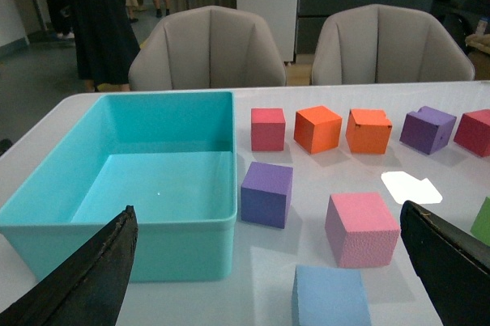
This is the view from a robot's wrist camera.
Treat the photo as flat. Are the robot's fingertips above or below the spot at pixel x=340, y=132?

below

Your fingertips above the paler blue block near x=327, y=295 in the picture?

yes

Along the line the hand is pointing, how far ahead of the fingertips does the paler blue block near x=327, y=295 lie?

9.5 centimetres

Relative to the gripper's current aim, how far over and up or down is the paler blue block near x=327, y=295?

right 7.5 centimetres / down 19.0 centimetres

